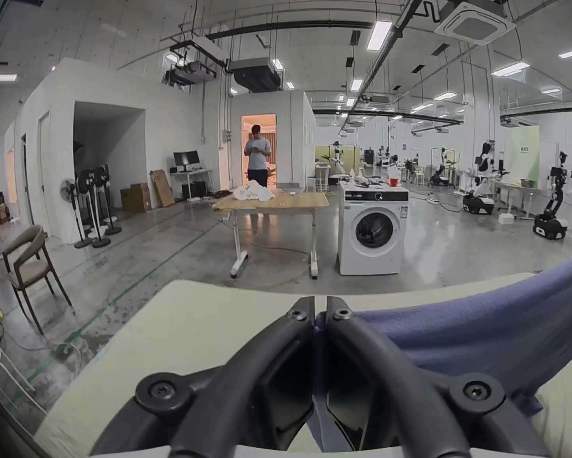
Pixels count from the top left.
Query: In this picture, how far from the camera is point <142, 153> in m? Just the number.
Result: 4.33
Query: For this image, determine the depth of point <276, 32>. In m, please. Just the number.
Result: 5.15
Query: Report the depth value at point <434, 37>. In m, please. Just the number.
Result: 4.06
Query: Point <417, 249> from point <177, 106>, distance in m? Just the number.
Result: 6.40
